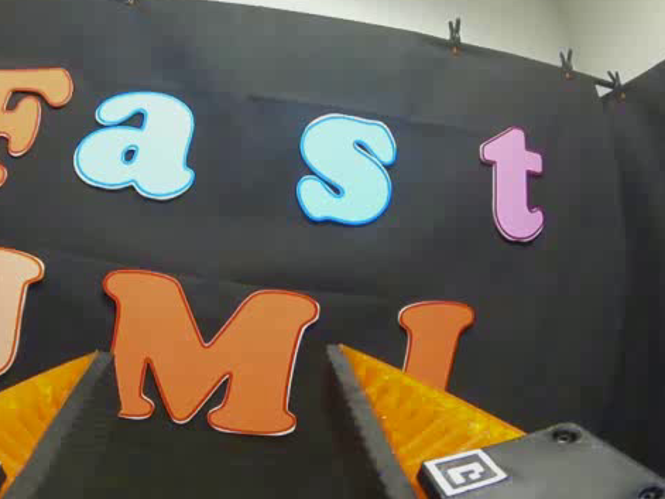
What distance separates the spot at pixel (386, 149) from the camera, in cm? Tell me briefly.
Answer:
About 84.1 centimeters from the camera.
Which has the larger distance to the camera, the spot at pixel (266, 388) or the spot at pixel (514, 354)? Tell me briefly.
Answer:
I'd go with the spot at pixel (514, 354).
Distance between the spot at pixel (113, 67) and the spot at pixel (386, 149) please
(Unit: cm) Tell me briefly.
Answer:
Best guess: 55.3 centimeters.
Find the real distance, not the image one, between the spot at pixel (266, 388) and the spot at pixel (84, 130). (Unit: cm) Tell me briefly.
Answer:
Roughly 60.5 centimeters in a straight line.
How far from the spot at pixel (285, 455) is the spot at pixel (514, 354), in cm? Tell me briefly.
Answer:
It comes to 49.7 centimeters.
